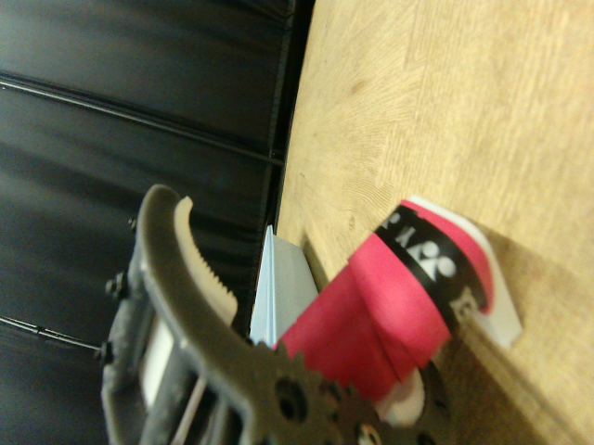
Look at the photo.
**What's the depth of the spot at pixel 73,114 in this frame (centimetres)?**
Around 66.7 cm.

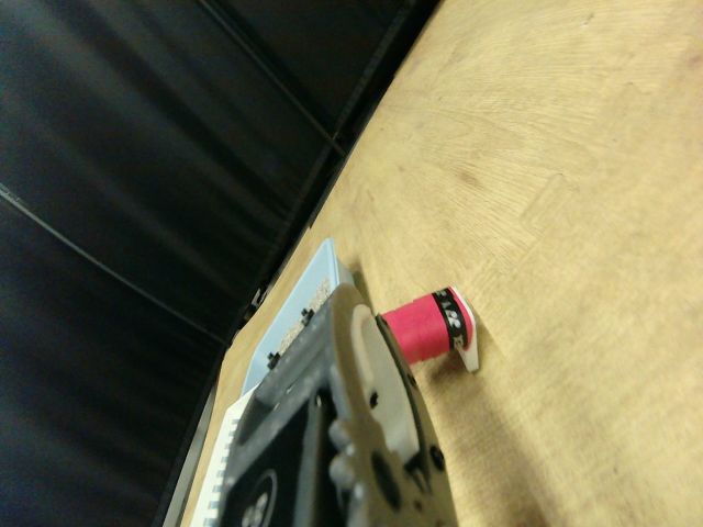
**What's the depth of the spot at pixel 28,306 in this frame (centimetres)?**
Around 70.7 cm.

